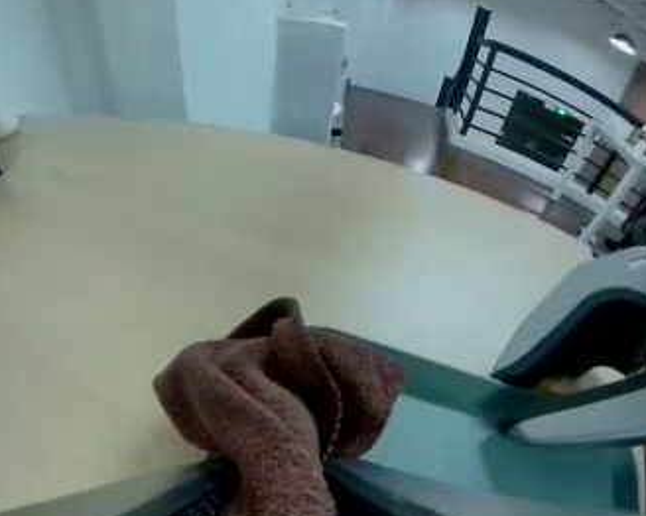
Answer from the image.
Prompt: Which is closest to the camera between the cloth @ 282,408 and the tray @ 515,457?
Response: cloth

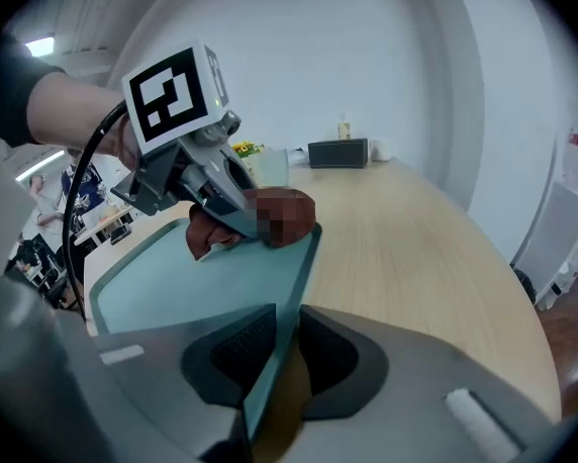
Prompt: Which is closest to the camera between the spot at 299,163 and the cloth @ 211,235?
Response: cloth @ 211,235

